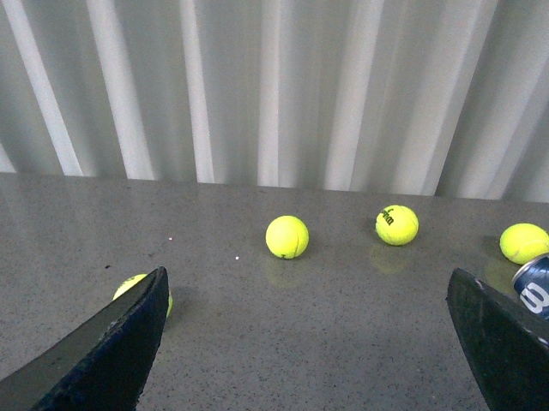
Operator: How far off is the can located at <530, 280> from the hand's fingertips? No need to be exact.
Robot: Roughly 44 cm.
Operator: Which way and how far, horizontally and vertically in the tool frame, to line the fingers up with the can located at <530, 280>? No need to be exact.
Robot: Right 30 cm / down 21 cm.
